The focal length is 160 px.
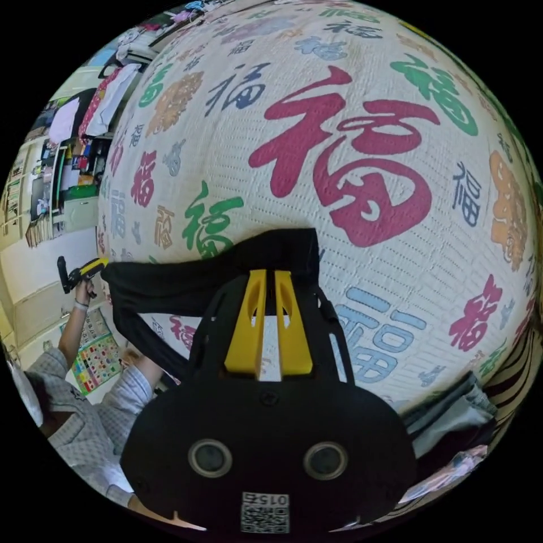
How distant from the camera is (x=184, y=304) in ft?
0.899

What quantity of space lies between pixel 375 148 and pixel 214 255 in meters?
0.250

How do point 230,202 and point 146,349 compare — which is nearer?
point 230,202

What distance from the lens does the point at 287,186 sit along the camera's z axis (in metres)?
0.166

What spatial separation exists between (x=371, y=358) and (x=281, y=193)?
26.0 cm

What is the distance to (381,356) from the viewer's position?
0.612 feet

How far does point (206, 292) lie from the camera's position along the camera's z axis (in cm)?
24.4

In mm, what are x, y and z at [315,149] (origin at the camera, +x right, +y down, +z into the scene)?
(51, -140, 141)

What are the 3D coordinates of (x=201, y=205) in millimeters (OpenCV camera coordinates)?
(-104, -106, 213)

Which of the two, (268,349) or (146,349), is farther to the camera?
(146,349)

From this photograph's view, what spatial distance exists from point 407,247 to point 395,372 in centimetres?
20.3

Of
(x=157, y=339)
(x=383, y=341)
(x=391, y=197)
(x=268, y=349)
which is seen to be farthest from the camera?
(x=157, y=339)

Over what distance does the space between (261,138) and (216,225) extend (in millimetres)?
130

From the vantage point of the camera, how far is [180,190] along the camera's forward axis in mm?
223

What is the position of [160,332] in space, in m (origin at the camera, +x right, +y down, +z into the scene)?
(-0.337, 0.173, 0.407)

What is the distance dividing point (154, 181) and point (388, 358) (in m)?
0.533

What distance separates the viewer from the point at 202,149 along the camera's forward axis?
0.186 metres

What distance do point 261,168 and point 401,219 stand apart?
0.171m

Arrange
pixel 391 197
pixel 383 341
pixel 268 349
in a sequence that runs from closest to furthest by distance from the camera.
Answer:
pixel 391 197 → pixel 383 341 → pixel 268 349

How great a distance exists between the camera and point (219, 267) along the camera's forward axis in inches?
8.84

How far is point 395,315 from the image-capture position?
0.163 m

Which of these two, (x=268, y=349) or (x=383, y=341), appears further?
(x=268, y=349)

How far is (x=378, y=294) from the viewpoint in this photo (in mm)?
166
